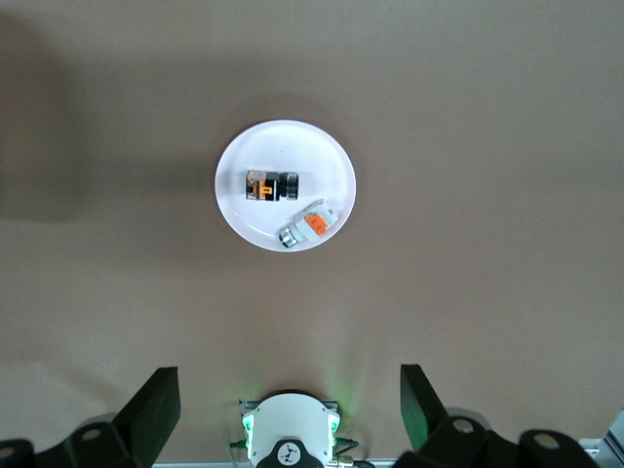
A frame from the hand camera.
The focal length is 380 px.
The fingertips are 366 millimeters off the work surface.
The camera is 481 millimeters above the work surface.
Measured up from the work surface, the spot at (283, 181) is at 28 millimeters.
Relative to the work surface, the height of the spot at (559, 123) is 0 millimeters.
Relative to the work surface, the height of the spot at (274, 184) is 38 millimeters.
